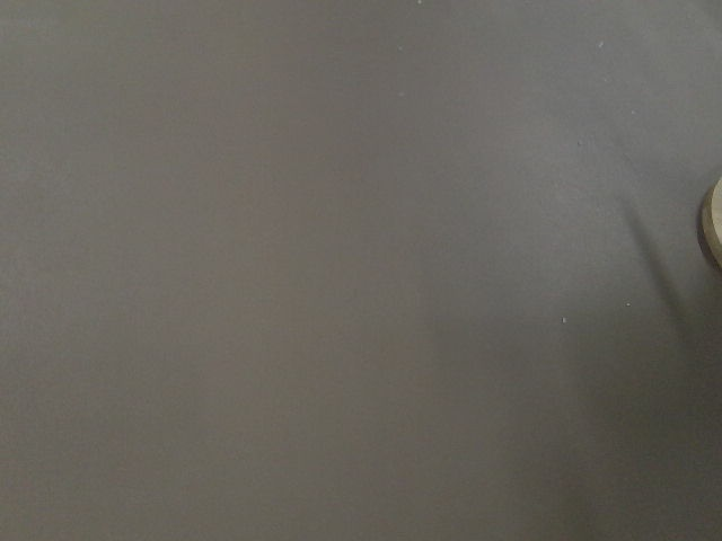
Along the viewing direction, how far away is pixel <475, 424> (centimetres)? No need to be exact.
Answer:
30
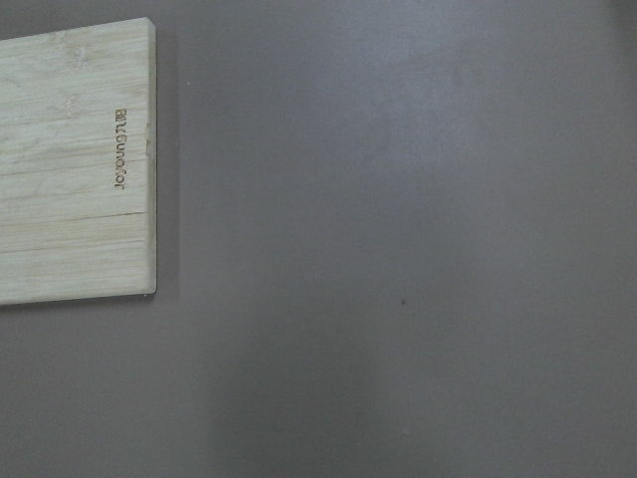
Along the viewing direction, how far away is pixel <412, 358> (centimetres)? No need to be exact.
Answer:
35
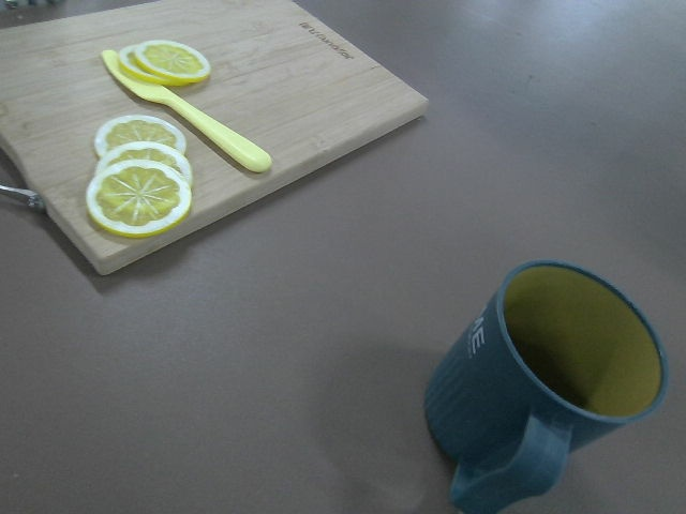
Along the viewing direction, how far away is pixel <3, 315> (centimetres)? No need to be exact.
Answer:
26
